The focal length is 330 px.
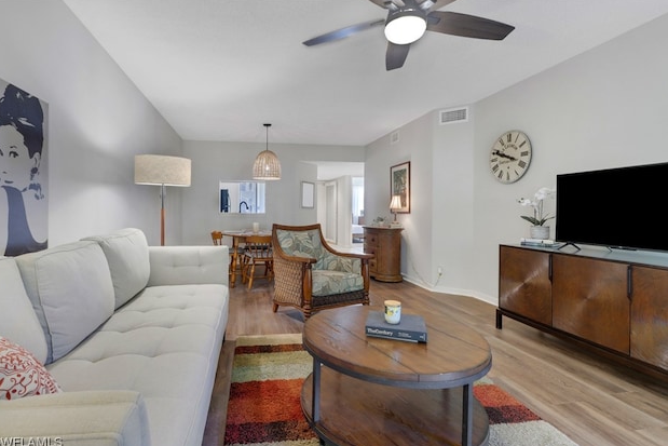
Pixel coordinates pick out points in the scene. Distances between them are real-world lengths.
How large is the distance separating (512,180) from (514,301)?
136 centimetres

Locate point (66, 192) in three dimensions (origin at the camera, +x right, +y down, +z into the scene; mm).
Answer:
(-1763, -199, 2165)

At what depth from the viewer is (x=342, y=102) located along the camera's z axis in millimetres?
4022

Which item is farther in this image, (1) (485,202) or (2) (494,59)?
(1) (485,202)

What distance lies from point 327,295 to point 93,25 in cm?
274

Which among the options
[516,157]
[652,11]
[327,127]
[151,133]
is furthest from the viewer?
[327,127]

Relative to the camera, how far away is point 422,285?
15.2ft

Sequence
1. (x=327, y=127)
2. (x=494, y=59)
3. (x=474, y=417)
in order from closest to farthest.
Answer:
(x=474, y=417) < (x=494, y=59) < (x=327, y=127)

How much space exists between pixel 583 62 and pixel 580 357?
2414 millimetres

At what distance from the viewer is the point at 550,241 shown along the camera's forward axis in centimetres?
276

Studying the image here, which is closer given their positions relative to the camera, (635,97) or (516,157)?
(635,97)

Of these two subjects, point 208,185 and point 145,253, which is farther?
point 208,185

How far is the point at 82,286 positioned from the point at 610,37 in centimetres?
383

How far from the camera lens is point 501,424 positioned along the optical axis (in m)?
1.59

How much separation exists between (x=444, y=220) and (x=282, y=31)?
9.68ft

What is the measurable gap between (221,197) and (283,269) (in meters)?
3.49

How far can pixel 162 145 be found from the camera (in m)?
4.59

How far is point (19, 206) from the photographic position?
1.68m

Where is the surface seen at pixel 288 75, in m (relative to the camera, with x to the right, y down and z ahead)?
(-0.44, -1.44, 3.22)

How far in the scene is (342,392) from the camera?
1585mm

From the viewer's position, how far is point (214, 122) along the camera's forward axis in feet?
16.1

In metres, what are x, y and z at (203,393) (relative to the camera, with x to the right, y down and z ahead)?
(-0.46, 0.60, 1.15)

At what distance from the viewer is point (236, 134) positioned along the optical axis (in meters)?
5.66
